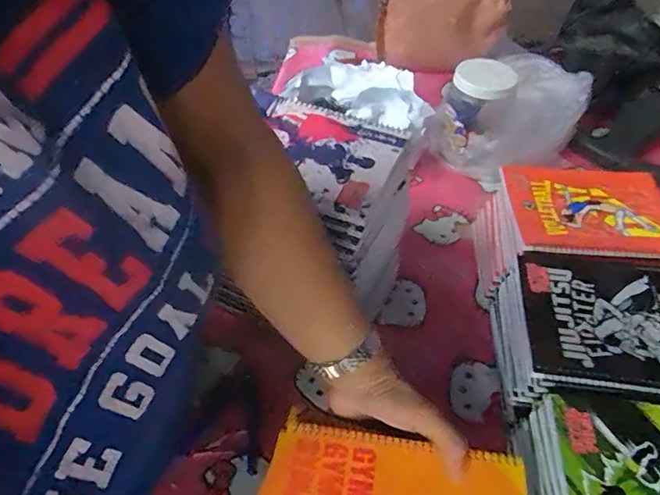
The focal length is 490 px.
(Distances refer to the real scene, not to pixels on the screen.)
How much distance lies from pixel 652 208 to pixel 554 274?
0.20 metres

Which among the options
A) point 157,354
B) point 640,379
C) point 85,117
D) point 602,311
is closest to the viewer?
point 85,117

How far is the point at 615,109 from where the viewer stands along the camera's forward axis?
36.65 inches

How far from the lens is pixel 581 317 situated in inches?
19.20

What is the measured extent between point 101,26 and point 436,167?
0.68 metres

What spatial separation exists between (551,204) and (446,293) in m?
0.18

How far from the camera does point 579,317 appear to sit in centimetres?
48.8

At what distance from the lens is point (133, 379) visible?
22.9cm

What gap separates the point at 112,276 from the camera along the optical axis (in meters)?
0.20

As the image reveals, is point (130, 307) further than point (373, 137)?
No

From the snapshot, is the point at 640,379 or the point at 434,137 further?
the point at 434,137

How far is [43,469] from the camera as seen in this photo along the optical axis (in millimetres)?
195

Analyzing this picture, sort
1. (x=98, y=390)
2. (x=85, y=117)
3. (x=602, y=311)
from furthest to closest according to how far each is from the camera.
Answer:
1. (x=602, y=311)
2. (x=98, y=390)
3. (x=85, y=117)

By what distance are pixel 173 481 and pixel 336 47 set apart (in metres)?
0.91

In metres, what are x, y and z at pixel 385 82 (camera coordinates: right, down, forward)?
(0.096, -0.284, 0.836)

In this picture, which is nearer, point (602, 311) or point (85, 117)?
point (85, 117)

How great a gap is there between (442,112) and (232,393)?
538mm

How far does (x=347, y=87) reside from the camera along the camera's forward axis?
35.06 inches

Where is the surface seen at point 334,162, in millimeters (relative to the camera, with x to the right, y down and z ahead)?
(5, -82, 475)

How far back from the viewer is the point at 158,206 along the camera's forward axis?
213 mm

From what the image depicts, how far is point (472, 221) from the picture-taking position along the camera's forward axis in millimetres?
743

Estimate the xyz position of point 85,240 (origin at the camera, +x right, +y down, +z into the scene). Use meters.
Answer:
(-0.091, -0.003, 0.186)

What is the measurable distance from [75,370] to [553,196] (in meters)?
0.58
